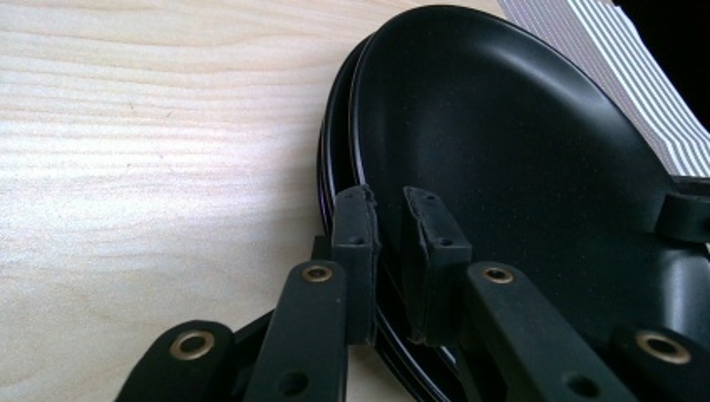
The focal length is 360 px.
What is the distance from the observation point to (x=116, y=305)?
114 mm

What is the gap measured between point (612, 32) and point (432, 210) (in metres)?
0.514

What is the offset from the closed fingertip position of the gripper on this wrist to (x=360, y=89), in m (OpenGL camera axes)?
(-0.007, 0.050, -0.025)

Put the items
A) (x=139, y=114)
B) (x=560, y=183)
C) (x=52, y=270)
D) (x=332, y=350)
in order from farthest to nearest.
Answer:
1. (x=560, y=183)
2. (x=139, y=114)
3. (x=52, y=270)
4. (x=332, y=350)

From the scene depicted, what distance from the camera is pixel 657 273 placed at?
0.606 ft

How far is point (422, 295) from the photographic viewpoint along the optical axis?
7.9cm

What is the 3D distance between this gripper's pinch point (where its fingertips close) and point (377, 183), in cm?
2.6

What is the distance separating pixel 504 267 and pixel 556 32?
0.392m

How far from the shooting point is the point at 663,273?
0.185m

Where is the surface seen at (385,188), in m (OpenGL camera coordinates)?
(0.012, 0.005, -0.142)

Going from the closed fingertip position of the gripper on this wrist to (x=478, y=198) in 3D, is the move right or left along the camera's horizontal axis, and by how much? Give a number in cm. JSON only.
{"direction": "right", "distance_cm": 5.1}

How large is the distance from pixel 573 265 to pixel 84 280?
0.673 feet

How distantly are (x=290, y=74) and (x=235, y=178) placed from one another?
6.9 cm

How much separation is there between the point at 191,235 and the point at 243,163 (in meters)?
0.038

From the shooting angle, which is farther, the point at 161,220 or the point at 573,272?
the point at 573,272

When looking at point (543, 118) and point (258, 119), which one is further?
point (543, 118)

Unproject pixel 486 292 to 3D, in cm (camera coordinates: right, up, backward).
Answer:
(2.4, -1.7, -6.7)

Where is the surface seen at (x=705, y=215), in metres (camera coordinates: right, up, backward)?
(0.180, -0.007, -0.185)

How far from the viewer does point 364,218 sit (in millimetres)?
88

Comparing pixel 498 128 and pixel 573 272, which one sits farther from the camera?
pixel 498 128

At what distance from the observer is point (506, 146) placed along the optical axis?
201mm

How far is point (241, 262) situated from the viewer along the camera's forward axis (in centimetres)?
13.7

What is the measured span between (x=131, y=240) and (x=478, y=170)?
156 mm

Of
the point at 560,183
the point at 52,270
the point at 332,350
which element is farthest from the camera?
the point at 560,183

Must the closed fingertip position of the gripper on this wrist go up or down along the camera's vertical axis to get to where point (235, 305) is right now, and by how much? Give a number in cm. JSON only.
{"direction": "down", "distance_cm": 3.0}

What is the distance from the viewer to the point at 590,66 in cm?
37.3

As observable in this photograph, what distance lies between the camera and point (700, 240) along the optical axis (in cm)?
18.8
